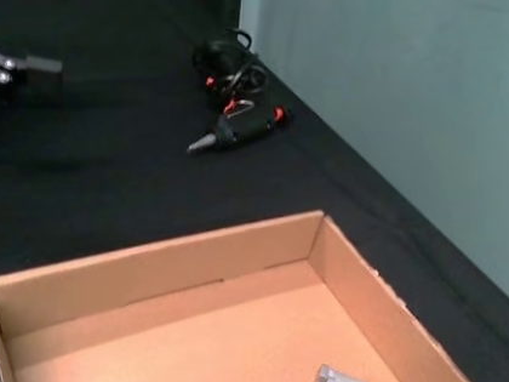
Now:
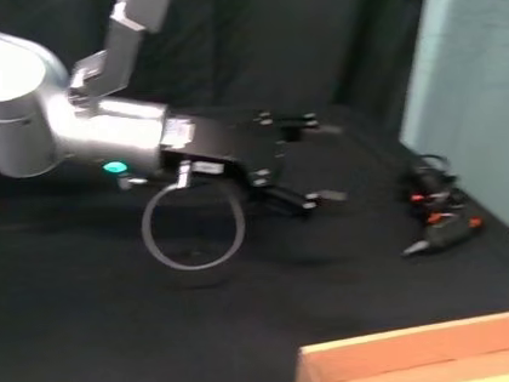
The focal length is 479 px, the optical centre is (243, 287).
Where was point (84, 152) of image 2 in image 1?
out of view
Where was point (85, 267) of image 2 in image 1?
out of view
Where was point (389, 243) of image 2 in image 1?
[174, 138]
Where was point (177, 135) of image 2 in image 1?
out of view
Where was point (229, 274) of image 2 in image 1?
out of view
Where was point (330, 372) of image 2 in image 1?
[40, 312]
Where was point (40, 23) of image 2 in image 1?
out of view
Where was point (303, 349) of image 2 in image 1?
out of view
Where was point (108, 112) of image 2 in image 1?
out of view
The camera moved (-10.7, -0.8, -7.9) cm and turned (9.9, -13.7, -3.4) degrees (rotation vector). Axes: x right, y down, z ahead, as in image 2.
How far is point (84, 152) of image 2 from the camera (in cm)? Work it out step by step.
Match in image 1: out of view, so can't triangulate
Estimated depth: about 36.8 cm
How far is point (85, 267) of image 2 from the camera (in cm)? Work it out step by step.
Match in image 1: out of view, so can't triangulate
Estimated depth: about 43.4 cm
